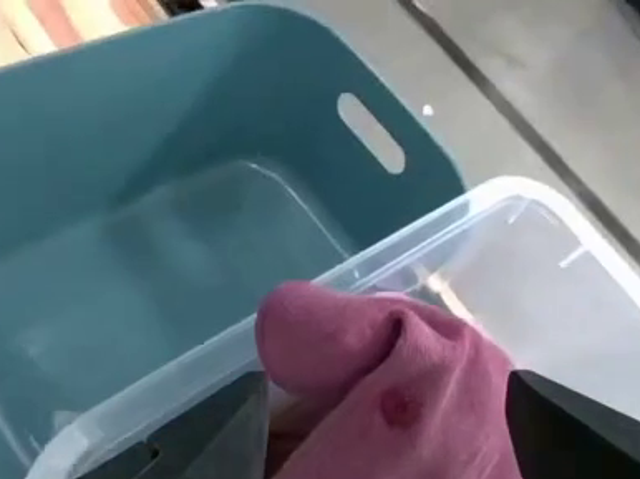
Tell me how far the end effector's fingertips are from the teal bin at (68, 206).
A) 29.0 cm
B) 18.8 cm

A) 29.0 cm

